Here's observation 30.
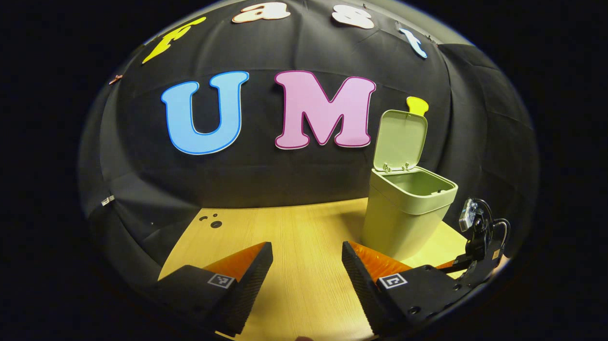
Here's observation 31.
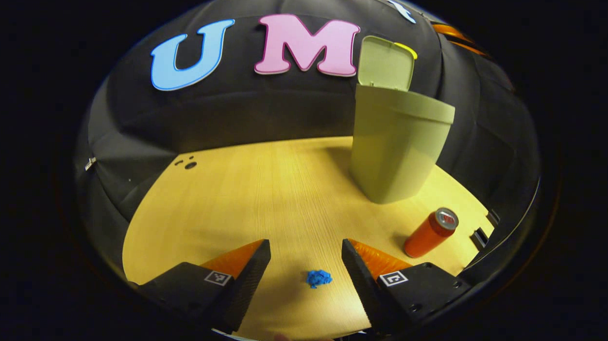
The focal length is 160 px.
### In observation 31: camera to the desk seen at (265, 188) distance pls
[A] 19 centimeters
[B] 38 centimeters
B

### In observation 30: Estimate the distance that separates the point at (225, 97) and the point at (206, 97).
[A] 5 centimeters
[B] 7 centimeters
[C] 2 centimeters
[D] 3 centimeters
B

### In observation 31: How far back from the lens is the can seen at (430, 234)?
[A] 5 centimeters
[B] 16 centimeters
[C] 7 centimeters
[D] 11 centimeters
B

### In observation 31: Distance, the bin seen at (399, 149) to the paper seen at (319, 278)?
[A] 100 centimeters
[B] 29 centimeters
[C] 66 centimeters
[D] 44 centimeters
B

